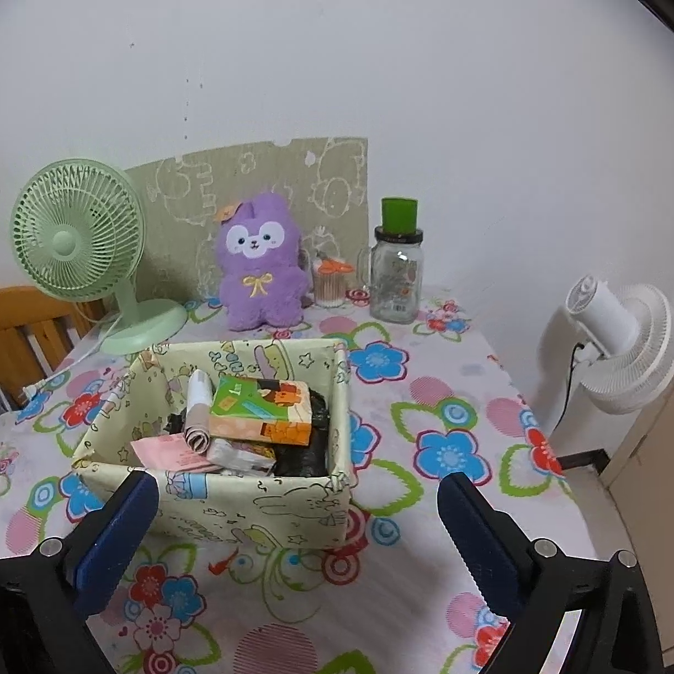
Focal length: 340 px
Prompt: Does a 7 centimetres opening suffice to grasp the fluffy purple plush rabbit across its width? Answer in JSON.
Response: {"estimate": false}

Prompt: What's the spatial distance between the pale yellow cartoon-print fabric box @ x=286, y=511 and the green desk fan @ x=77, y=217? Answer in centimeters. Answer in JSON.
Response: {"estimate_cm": 41.8}

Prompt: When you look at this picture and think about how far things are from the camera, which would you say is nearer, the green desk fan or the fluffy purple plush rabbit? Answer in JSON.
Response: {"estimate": "green desk fan"}

